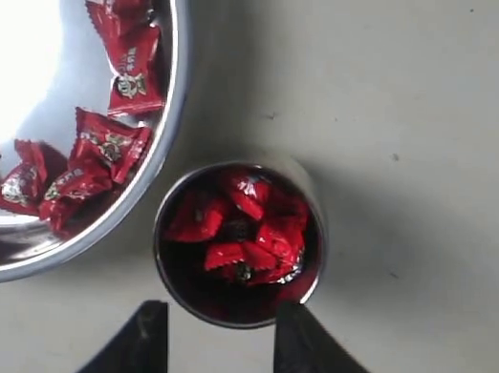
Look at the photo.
Which way should you move, and how far in each direction, so you point directly at the steel bowl at 29,62? Answer in inches. Digits only. Count right and up as positive.
Answer:
-4.0, +2.2
What's the forward offset of the small steel cup at 228,305 from the fingertips along the tool axis? Answer in inches. Digits only.
Answer:
2.5
Distance the end effector must still advance to draw level with the steel bowl at 29,62? Answer in inches. Digits only.
Answer:
6.4
how much do we shift the wrist sideways to center the fingers on the small steel cup at 228,305
Answer in inches. Digits only. Positive means right.
Answer:
+0.1
